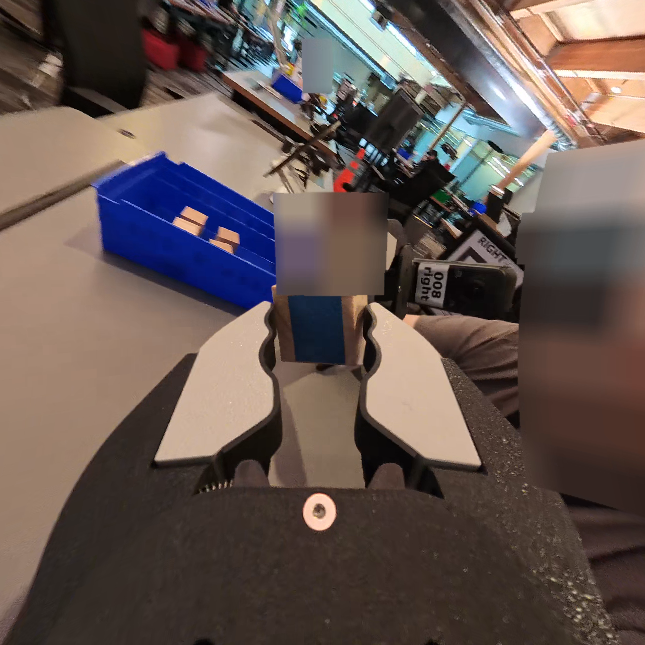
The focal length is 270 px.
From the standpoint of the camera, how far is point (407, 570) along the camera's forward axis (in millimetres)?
43

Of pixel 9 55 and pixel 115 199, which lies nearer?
pixel 115 199

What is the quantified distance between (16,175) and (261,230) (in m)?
0.377

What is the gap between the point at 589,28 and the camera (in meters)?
3.647

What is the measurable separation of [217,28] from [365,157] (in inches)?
127.04

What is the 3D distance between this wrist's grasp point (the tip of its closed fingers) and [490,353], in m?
0.342

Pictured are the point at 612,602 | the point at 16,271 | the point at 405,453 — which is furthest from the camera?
the point at 16,271

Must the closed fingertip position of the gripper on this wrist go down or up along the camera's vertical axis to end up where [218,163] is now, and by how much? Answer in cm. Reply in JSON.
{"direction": "up", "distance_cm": 53.1}

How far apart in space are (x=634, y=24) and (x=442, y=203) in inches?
103.48

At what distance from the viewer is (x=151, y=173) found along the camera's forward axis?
0.476 metres

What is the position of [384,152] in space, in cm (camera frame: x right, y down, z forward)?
(41.8, -114.9, 182.4)

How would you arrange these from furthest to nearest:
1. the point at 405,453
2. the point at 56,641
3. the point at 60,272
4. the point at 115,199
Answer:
the point at 115,199 > the point at 60,272 > the point at 405,453 > the point at 56,641

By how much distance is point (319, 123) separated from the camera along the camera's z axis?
6.507 feet

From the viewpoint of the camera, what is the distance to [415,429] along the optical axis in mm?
69

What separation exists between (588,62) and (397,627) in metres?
6.325

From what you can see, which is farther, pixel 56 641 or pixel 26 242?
pixel 26 242

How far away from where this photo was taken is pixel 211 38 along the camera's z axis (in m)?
4.445

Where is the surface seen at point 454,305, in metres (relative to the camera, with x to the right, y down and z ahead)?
(0.118, -0.015, 0.241)

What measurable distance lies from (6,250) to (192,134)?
84.2 centimetres

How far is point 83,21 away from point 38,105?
129.9 centimetres

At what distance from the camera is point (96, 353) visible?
314 millimetres

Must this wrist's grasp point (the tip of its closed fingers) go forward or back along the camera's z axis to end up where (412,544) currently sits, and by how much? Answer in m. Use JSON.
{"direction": "back", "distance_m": 0.099}

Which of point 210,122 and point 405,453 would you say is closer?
point 405,453

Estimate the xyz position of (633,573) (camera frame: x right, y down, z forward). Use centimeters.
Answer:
(27.1, 21.8, 23.5)

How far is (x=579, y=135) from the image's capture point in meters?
4.813

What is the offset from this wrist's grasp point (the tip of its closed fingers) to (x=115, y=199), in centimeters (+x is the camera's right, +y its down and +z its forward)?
(-30.5, -17.4, 25.6)

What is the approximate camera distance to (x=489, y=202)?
9.100ft
